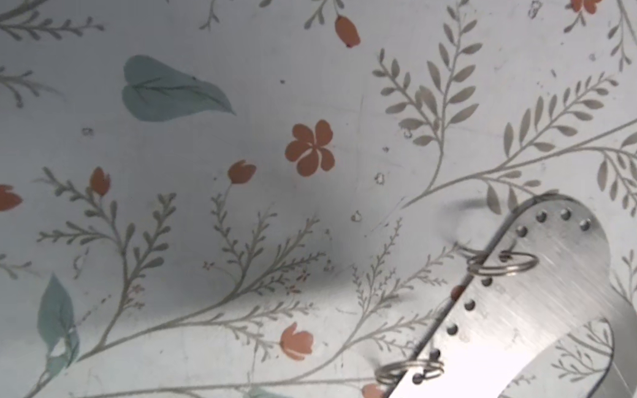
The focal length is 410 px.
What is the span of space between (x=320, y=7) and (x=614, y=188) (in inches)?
4.68

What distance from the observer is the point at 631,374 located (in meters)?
0.140

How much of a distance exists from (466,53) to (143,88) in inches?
4.07

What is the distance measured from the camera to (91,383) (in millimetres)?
137

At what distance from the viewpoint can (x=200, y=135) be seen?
13.6cm

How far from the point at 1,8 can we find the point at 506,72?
0.155 metres

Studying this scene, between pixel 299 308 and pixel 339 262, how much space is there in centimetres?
1.9

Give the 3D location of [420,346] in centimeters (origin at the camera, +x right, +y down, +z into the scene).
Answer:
(3.6, 4.9, 13.9)

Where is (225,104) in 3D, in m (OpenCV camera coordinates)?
(-0.028, -0.027, 0.136)

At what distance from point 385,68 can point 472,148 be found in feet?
0.127

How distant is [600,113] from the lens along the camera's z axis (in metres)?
0.138

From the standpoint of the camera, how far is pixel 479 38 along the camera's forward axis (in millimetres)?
137

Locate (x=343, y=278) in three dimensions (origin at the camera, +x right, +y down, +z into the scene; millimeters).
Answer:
(9, 25, 138)

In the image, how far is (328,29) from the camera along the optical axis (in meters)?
0.136

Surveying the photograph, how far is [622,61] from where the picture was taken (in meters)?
0.138

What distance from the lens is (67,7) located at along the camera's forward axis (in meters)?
0.135

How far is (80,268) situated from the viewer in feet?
0.447

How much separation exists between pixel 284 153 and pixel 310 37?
1.40 inches
